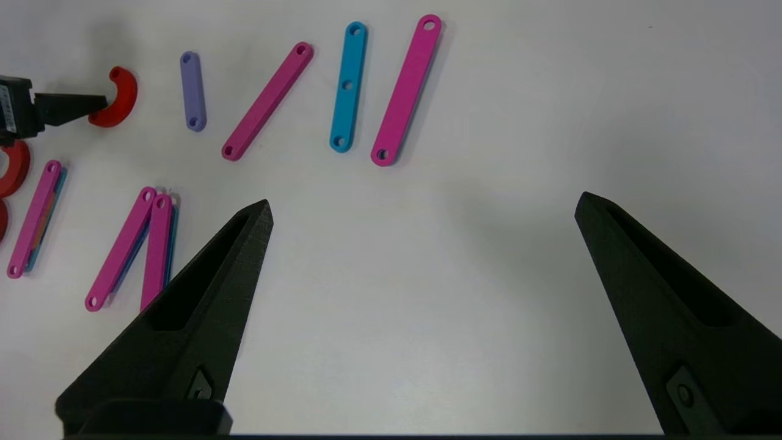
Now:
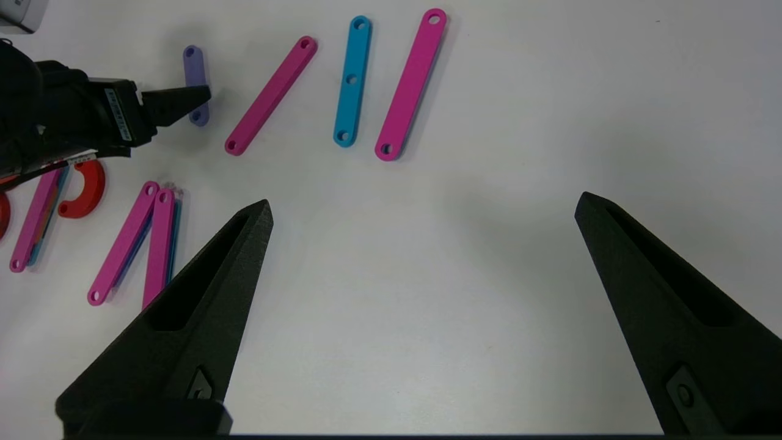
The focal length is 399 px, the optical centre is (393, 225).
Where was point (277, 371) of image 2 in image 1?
[275, 375]
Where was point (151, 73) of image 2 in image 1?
[148, 79]
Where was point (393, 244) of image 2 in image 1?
[389, 248]
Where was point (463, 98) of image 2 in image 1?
[458, 103]
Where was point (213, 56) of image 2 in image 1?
[209, 62]
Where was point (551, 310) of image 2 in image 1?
[547, 311]
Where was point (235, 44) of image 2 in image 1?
[232, 51]
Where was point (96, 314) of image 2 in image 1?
[93, 319]
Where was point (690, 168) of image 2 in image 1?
[681, 170]
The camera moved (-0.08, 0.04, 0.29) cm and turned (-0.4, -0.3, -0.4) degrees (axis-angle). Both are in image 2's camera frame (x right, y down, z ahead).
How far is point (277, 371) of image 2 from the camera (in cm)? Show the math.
Same point in image 1: (275, 375)
Lens distortion: small
Without the rotation = (275, 375) rotated by (0.4, 0.3, 0.4) degrees = (277, 371)
Disparity in x = 277 - 277 = 0 px, too small to triangulate
Depth by eye: about 31.7 cm
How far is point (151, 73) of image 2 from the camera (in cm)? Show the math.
Same point in image 1: (148, 79)
Lens distortion: small
Without the rotation = (148, 79) rotated by (0.4, 0.3, 0.4) degrees = (151, 75)
Disparity in y = 75 - 73 = 2 px, too small to triangulate
Depth by eye: about 41.7 cm
